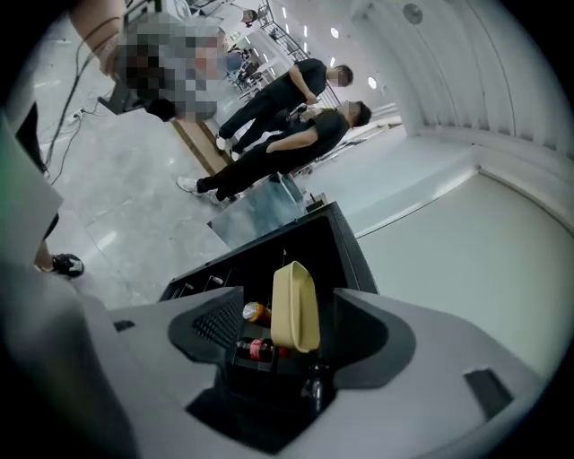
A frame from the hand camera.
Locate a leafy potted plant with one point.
I don't see a leafy potted plant.
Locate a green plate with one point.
There isn't a green plate in this view.
